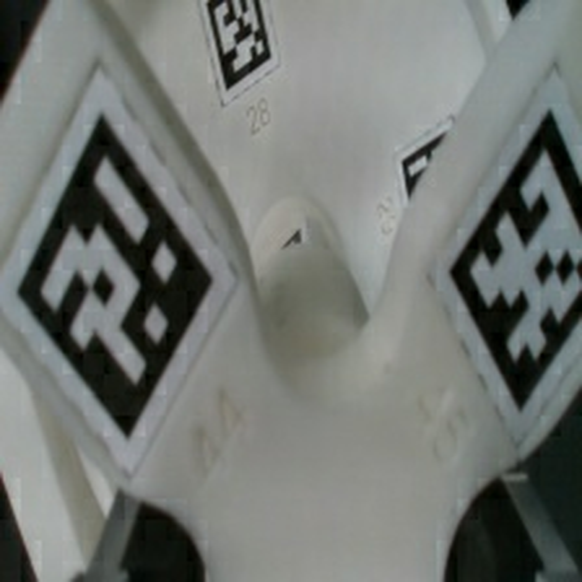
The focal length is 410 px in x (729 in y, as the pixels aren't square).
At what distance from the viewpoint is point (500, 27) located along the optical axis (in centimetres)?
16.4

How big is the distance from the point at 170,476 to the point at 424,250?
0.045m

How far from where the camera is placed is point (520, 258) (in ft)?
0.206

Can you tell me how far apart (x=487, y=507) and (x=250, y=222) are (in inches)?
4.91

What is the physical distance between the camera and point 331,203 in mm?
179

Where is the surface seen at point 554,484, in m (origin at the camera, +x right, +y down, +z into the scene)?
(0.132, 0.057, 0.208)

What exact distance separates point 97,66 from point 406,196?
0.478 feet

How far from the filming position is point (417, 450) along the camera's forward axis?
6.9 centimetres

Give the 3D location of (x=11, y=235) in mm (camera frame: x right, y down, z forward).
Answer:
(-40, -4, 58)

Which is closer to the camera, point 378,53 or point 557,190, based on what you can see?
point 557,190

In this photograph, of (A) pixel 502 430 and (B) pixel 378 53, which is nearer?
(A) pixel 502 430

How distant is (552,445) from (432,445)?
0.175 m

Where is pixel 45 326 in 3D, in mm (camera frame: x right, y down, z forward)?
(-37, 3, 60)

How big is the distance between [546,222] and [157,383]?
0.061 m

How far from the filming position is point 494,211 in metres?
0.061

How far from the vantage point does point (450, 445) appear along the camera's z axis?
0.226 feet

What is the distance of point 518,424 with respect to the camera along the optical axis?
0.068 meters

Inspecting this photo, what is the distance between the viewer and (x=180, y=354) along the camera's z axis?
0.063m

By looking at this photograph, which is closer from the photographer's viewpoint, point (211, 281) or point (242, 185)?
point (211, 281)

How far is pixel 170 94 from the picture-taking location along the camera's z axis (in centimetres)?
16.8

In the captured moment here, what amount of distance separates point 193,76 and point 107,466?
12.2 cm
